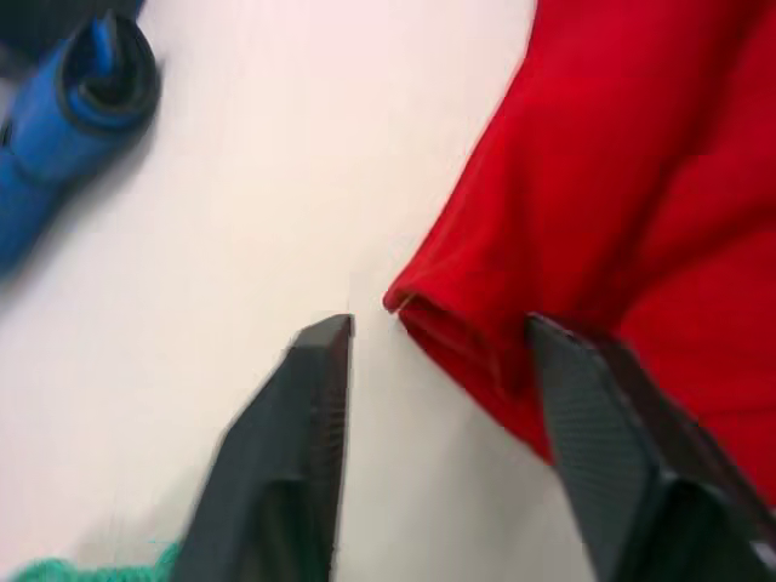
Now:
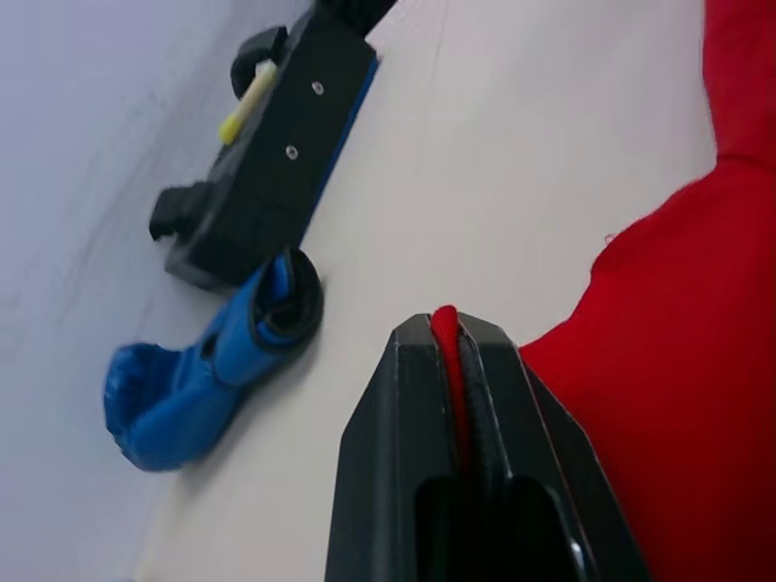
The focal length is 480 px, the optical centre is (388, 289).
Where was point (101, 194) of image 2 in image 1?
out of view
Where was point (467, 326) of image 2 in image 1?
on the gripper
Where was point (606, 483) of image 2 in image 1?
on the gripper
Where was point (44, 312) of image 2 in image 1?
out of view
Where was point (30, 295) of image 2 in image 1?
out of view
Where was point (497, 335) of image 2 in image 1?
on the gripper
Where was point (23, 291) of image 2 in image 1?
out of view
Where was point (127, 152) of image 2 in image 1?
out of view
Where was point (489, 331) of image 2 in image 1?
on the gripper
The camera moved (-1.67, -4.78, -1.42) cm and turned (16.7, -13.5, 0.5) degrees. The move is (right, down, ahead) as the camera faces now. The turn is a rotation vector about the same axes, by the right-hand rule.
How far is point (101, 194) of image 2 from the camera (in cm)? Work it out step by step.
In image 1: out of view, so can't triangulate
Depth ≈ 51.4 cm
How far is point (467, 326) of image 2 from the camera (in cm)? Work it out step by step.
In image 1: it moves with the camera, so can't triangulate
Depth ≈ 8.2 cm
